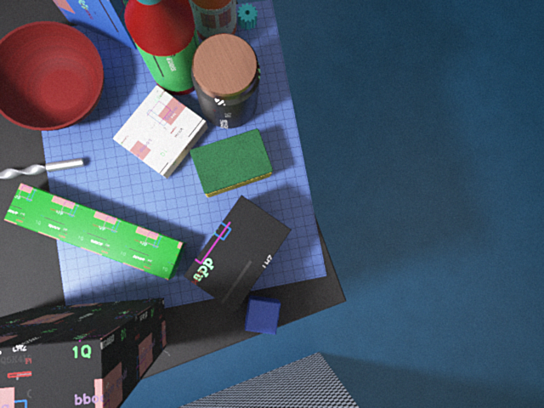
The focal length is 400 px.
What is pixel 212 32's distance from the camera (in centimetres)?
50.0

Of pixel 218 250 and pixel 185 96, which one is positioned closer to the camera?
pixel 218 250

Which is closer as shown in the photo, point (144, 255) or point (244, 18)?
point (144, 255)

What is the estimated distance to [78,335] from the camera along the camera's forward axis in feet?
0.96

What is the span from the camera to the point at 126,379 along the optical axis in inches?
12.74

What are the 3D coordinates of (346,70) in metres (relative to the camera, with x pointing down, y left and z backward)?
(-0.439, -0.246, -1.317)

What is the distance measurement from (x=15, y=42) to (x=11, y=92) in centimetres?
5.8

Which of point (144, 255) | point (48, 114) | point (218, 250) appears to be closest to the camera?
point (218, 250)

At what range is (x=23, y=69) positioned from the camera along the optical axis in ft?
1.62

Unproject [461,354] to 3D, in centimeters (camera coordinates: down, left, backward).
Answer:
(47.2, -59.1, -124.6)

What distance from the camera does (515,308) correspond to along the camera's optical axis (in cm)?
127.5

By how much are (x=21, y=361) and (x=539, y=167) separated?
1.52 metres

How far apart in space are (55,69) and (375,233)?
3.297ft

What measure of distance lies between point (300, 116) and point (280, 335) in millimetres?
688

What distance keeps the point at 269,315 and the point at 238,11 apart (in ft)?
1.27

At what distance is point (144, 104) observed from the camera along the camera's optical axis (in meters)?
0.49

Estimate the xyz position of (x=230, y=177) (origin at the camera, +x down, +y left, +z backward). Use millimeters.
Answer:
(-32, 49, -475)

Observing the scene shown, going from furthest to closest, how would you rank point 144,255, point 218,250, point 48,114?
point 48,114 > point 144,255 > point 218,250

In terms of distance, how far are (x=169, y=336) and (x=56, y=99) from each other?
1.085 feet

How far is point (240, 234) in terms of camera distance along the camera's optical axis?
43.4 centimetres

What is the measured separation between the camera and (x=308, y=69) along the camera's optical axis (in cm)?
130.8

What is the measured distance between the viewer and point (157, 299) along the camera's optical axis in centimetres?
47.7
